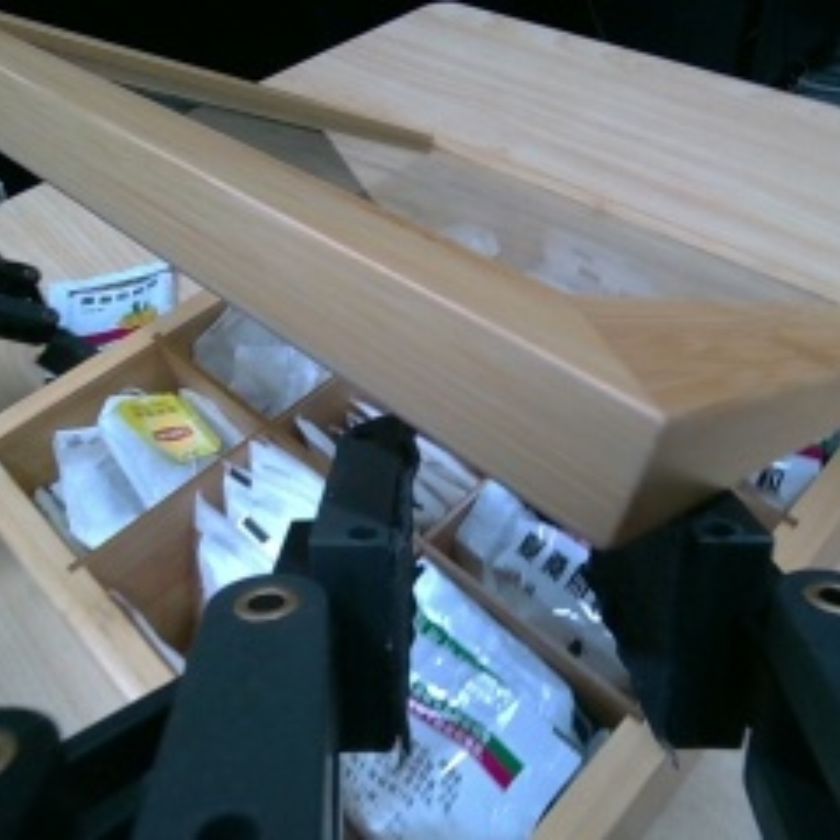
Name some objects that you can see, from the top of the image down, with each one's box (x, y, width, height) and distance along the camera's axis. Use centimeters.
1. white tea bag packet: [192, 308, 137, 108]; 27.8 cm
2. white tea bag packet: [178, 388, 67, 60]; 26.9 cm
3. yellow tea bag packet: [116, 392, 104, 70]; 26.2 cm
4. white tea bag packet: [98, 392, 126, 116]; 25.3 cm
5. white tea bag packet: [298, 416, 38, 46]; 24.0 cm
6. white tea bag packet: [248, 441, 78, 70]; 22.2 cm
7. white tea bag packet: [749, 452, 73, 59]; 21.4 cm
8. white tea bag packet: [224, 466, 94, 94]; 22.4 cm
9. white tea bag packet: [413, 472, 35, 60]; 21.8 cm
10. white tea bag packet: [458, 480, 172, 210]; 20.7 cm
11. white tea bag packet: [196, 494, 77, 108]; 21.4 cm
12. white tea bag packet: [340, 564, 241, 276]; 17.6 cm

